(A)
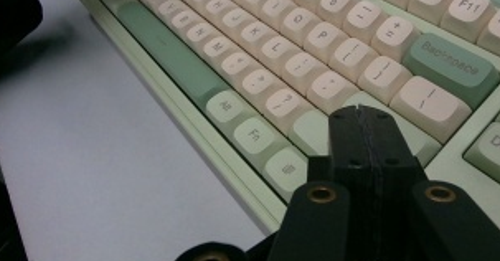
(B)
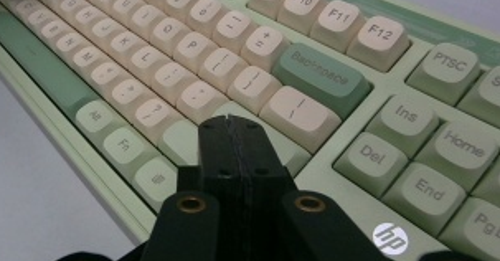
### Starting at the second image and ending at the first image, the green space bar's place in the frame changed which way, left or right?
right

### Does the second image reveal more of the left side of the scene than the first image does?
no

